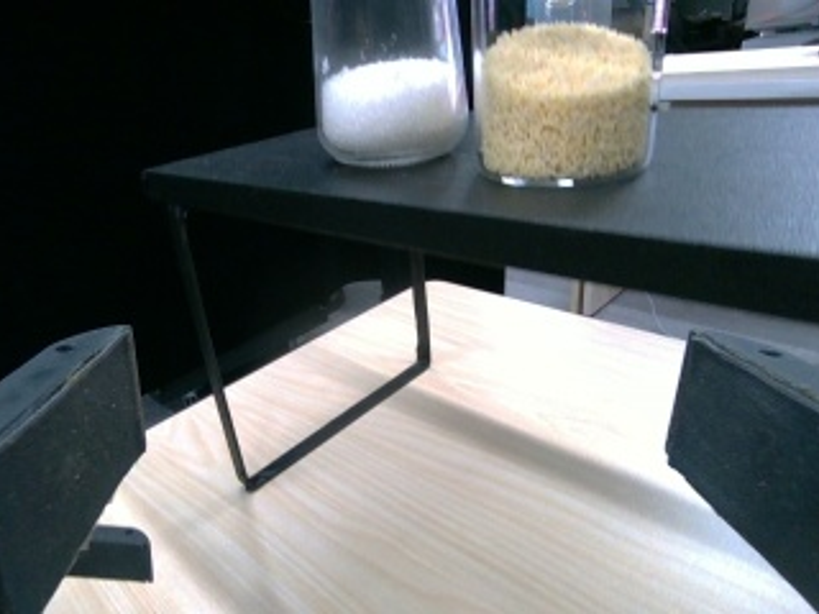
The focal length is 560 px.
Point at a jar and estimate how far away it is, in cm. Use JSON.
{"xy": [566, 57], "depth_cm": 16.6}
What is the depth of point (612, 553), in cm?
30.5
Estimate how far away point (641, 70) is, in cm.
16.8
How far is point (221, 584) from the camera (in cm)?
31.5
